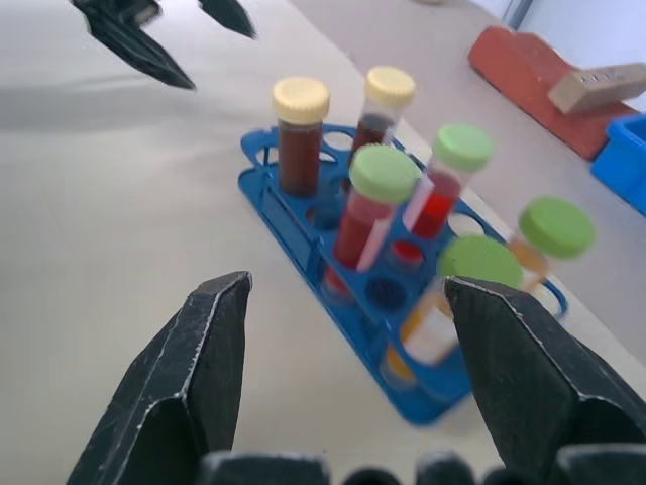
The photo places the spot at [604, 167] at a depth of 44.4 centimetres.
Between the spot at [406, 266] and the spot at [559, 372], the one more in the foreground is the spot at [559, 372].
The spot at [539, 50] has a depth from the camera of 55.6 centimetres.
